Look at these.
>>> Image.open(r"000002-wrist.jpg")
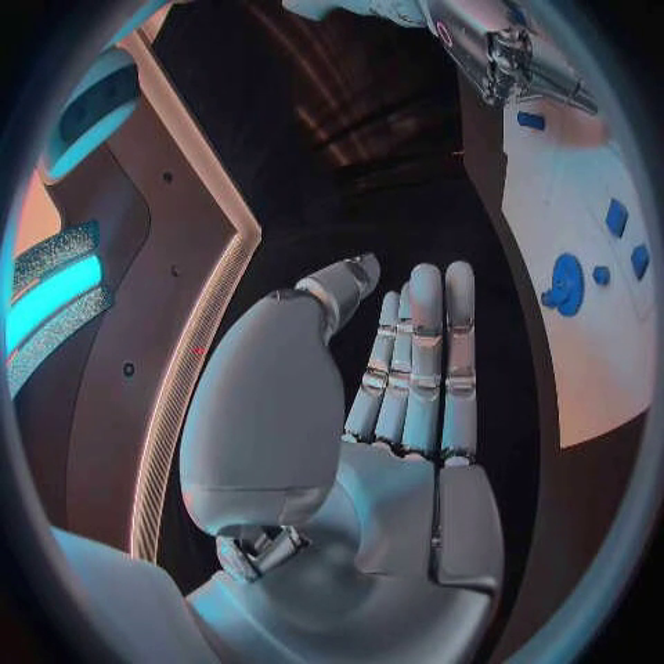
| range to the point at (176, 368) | 121 centimetres. |
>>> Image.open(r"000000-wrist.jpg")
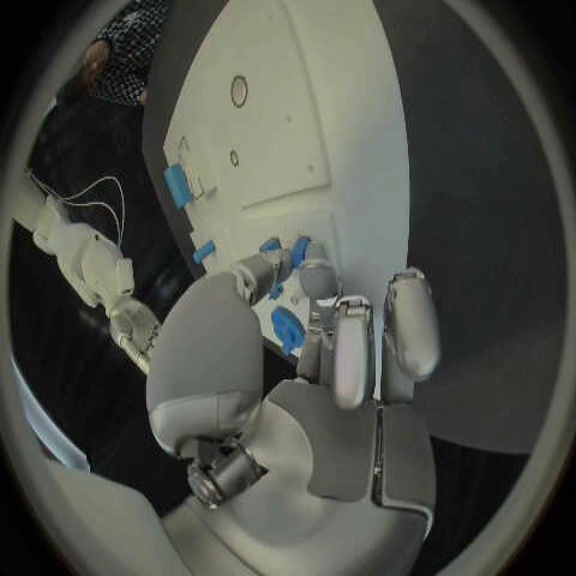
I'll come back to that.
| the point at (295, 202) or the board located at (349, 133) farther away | The point at (295, 202). |
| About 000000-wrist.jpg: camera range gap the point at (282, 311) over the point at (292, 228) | 9 centimetres. |
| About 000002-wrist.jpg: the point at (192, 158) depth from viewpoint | 104 centimetres. |
